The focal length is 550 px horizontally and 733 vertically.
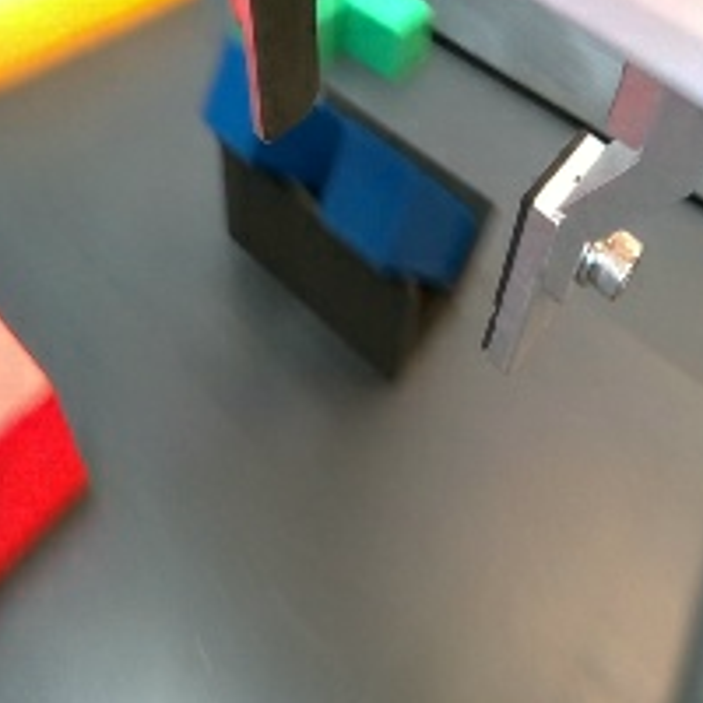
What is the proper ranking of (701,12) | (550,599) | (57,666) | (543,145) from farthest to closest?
1. (543,145)
2. (550,599)
3. (57,666)
4. (701,12)

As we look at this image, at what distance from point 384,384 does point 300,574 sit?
3.19 inches

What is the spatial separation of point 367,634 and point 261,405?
8.9 centimetres

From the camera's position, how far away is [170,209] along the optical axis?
31.3 centimetres

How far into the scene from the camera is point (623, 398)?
0.912 feet

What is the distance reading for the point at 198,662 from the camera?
0.200m

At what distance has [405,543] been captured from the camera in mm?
229

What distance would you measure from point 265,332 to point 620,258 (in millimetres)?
190

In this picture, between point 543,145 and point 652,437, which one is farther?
point 543,145

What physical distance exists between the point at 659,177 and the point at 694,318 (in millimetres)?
260

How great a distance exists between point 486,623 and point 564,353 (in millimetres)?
122

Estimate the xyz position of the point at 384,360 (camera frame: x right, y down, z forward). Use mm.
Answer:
(16, 3, 264)

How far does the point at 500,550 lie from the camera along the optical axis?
9.14 inches

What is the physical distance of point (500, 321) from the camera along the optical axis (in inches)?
5.11

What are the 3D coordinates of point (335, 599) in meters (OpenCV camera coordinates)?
(-0.006, 0.072, 0.216)

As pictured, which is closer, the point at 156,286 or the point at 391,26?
the point at 156,286

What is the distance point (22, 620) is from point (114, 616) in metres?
0.032

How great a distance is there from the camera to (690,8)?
0.060 meters

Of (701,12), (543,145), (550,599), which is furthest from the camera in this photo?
(543,145)

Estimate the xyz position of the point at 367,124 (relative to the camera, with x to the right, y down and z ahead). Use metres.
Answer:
(0.009, -0.098, 0.312)

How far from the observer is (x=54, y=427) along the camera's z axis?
19.7cm

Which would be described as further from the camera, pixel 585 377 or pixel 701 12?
pixel 585 377

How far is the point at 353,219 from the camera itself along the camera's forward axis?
209 millimetres
